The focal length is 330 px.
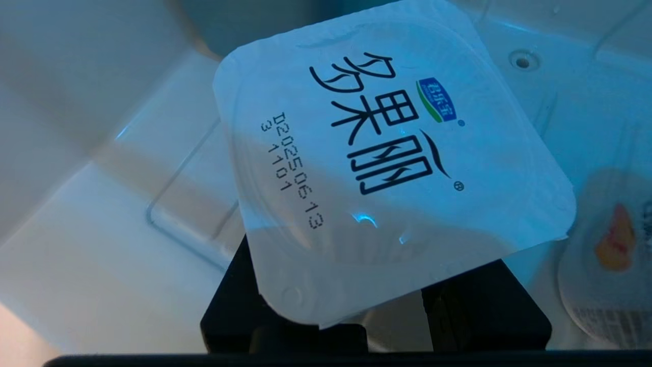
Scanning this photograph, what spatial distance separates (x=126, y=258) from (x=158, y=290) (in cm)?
2.1

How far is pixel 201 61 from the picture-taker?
172 millimetres

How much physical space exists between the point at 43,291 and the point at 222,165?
88mm

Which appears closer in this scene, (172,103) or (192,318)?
(192,318)

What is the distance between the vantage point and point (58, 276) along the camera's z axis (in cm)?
13.8

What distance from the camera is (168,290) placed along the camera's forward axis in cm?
13.1

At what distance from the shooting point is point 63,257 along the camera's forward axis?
141 millimetres

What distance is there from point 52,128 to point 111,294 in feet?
0.236

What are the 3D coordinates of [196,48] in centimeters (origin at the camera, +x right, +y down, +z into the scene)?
(-6.7, -6.9, 17.0)

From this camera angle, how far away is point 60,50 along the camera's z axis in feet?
0.413

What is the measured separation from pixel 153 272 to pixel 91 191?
5.2cm

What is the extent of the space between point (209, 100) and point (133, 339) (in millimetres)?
108

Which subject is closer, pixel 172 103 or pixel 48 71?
pixel 48 71

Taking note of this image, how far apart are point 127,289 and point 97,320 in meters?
0.015

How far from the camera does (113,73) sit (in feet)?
0.477

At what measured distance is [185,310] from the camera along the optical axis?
0.127 meters

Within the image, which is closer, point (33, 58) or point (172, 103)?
point (33, 58)

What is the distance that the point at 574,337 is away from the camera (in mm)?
106

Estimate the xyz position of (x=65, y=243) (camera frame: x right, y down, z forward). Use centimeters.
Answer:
(-11.2, 2.6, 14.3)

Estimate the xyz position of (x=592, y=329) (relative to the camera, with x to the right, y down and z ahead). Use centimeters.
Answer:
(8.4, 4.6, 10.6)

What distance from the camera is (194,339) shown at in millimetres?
123
